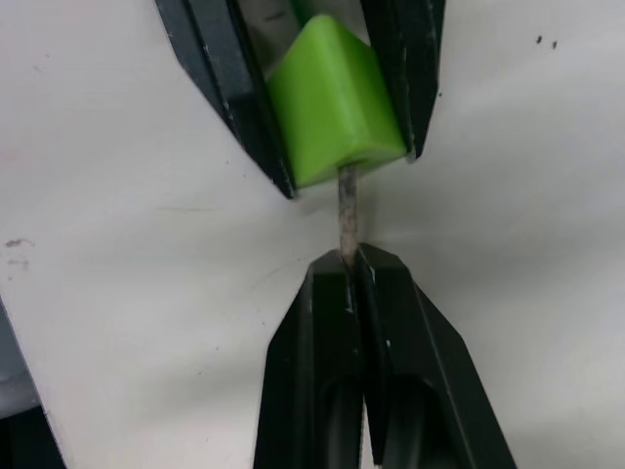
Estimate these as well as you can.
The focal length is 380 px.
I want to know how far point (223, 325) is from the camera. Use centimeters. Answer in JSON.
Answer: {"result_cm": 10.2}
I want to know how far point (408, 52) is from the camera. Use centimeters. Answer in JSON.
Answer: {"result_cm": 7.8}
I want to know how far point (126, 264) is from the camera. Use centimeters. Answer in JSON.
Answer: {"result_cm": 10.3}
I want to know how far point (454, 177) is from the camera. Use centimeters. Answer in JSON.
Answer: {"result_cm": 9.6}
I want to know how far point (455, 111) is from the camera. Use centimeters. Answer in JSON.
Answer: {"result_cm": 9.6}
